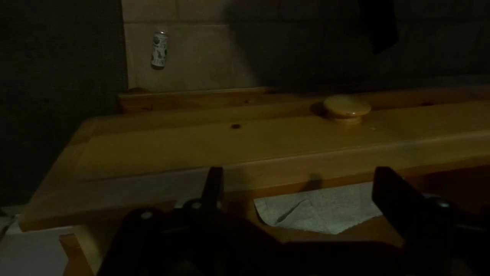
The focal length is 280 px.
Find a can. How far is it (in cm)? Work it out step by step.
Location: (159, 50)
Edges: (158, 67), (161, 31)
Apparent size = sqrt((161 - 158)**2 + (67 - 31)**2) = 36 px
True size ~ 10.6 cm
Depth = focal length * true size / apparent size = 280 * 10.6 / 36 = 82.4 cm
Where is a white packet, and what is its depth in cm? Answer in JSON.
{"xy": [325, 209], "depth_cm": 43.3}
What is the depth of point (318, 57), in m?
0.94
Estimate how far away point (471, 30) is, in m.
1.00
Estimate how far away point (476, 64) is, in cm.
107.5
